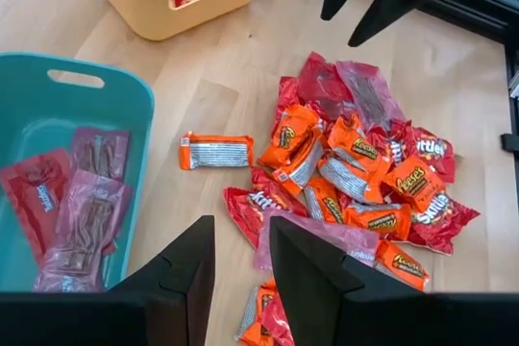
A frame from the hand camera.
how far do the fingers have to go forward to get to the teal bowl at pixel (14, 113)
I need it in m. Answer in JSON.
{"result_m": 0.188}
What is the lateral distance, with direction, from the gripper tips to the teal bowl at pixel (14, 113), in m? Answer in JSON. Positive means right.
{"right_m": -0.198}
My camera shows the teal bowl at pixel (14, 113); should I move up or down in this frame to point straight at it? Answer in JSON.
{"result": "up"}
